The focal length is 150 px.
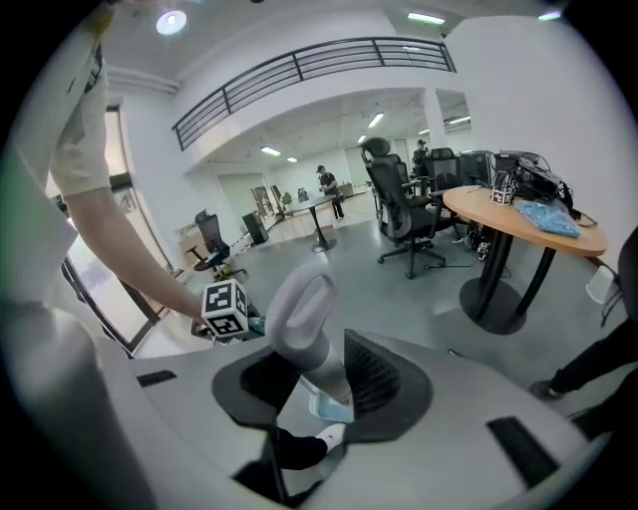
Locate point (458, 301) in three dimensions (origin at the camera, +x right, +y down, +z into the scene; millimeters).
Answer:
(1069, 337, 933)

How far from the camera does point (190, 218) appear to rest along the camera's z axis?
294.5 centimetres

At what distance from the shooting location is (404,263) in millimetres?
1552

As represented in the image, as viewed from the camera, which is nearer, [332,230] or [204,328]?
[204,328]

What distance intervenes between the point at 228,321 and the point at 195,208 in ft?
14.539

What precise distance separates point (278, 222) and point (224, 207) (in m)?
2.309

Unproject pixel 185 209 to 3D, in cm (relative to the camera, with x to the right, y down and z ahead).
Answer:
(-328.9, -118.1, 281.3)

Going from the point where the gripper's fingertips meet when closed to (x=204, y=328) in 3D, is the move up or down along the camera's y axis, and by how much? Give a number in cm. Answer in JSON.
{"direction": "down", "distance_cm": 10.3}

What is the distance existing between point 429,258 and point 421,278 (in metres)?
0.371

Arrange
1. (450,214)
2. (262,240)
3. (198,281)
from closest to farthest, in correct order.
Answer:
(450,214) < (198,281) < (262,240)

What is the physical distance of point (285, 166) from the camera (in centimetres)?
574.1

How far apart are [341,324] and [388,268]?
81.7 centimetres

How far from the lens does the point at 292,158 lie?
5462 mm

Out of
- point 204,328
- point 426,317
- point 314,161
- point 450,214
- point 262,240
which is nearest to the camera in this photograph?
point 204,328

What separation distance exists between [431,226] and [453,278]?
0.540 meters

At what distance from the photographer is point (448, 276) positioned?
46.41 inches

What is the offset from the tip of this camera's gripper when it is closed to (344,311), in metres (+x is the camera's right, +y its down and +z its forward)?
(0.195, 0.401, 1.147)

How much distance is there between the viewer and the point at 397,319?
1026 millimetres

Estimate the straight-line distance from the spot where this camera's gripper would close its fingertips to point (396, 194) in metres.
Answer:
1.245

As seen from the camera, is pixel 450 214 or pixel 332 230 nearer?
pixel 450 214

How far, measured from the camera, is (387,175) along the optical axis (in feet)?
3.302

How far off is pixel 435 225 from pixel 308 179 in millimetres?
5798

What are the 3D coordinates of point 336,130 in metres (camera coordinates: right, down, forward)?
(0.462, -4.247, 4.132)

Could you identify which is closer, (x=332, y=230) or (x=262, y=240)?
(x=332, y=230)

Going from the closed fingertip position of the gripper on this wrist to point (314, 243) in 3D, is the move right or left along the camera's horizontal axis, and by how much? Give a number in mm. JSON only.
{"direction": "left", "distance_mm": 142}

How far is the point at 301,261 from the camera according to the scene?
2337 mm

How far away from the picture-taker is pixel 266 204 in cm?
610.9
